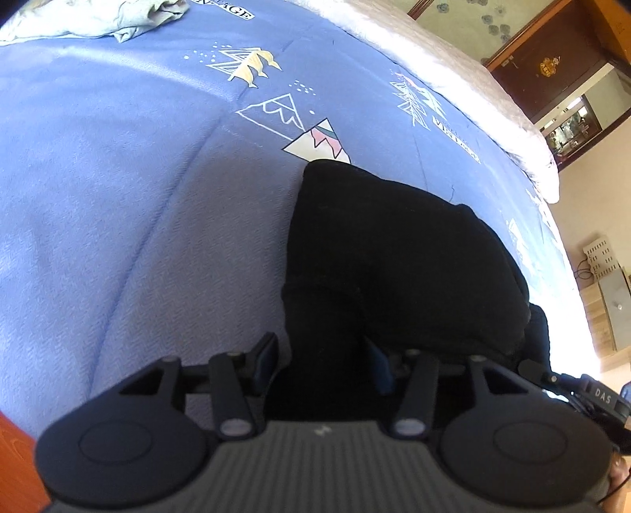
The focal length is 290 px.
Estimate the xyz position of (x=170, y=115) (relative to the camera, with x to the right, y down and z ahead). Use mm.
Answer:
(-127, -131, 196)

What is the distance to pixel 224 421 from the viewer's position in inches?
2.39

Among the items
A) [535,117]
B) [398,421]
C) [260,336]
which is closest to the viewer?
[398,421]

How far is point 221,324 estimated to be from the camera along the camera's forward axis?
0.152 meters

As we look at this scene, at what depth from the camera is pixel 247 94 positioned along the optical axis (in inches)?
10.15

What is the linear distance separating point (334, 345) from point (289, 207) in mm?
115

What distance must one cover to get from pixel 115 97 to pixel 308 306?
24.1 centimetres

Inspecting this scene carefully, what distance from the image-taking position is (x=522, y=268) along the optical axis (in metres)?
0.447

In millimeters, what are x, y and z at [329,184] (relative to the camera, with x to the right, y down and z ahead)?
(5, -61, 200)

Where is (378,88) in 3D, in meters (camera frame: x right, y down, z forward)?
(0.102, -0.334, 0.455)

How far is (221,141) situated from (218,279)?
0.123 meters

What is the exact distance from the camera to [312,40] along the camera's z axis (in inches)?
17.04

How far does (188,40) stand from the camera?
25.5 centimetres

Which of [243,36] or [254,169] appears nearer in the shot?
[254,169]

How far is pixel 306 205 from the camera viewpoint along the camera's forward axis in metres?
0.192

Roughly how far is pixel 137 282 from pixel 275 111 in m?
0.223

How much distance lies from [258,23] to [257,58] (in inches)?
7.32

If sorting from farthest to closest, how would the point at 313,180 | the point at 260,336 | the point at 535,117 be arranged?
the point at 535,117 → the point at 313,180 → the point at 260,336

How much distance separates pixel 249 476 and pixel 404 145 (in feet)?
1.396

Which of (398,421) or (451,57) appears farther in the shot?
(451,57)

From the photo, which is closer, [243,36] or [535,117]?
[243,36]

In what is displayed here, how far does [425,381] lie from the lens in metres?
0.078

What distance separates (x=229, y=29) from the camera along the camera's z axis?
0.315 metres
